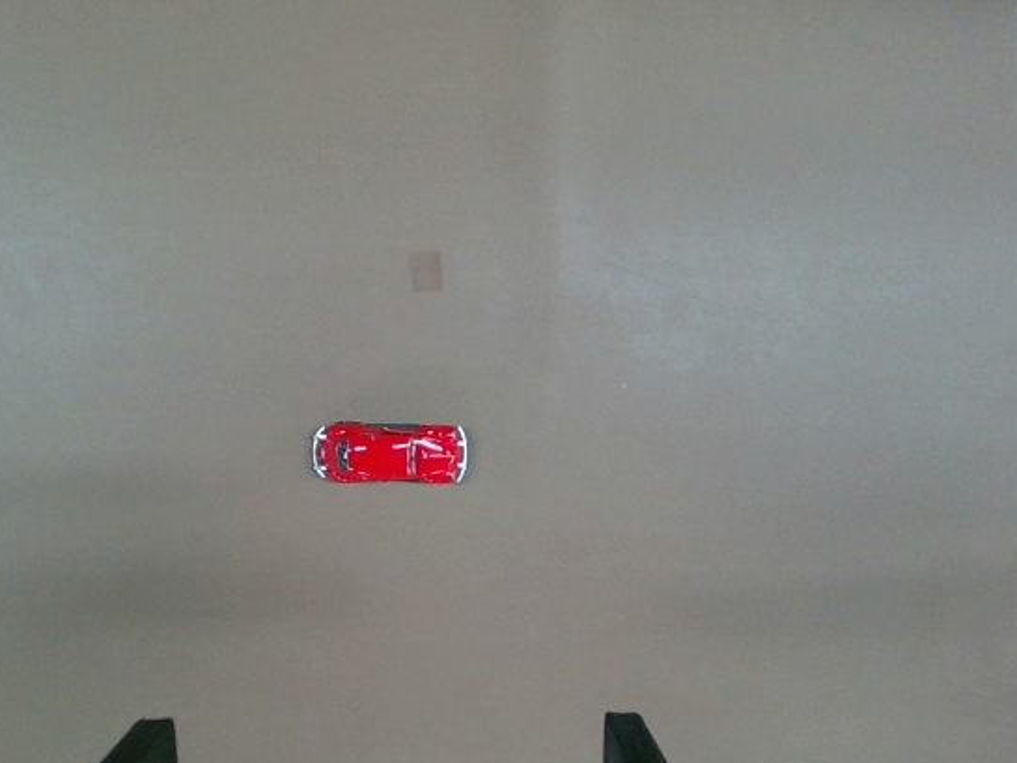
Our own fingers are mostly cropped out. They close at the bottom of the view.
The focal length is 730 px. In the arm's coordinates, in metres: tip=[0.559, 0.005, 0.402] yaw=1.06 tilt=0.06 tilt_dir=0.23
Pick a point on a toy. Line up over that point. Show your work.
Toy: pixel (389, 454)
Where the gripper would land: (406, 472)
Offset right in the picture ≈ -0.013 m
Offset up in the picture ≈ 0.015 m
Picture right, in the arm's axes = (cos(yaw), sin(yaw)) = (cos(1.06), sin(1.06)) = (0.489, 0.872)
Picture up, in the arm's axes = (-sin(yaw), cos(yaw)) = (-0.872, 0.489)
Move = offset right · picture right + offset up · picture up = -0.013 · (0.489, 0.872) + 0.015 · (-0.872, 0.489) = (-0.019, -0.004) m
Goal = tip + move = (0.559, 0.005) + (-0.019, -0.004) = (0.540, 0.001) m
Length of the move = √((-0.019)² + (-0.004)²) = 0.019 m
Lined up before moving (within 0.02 m)? 0.019 < 0.02, so yes
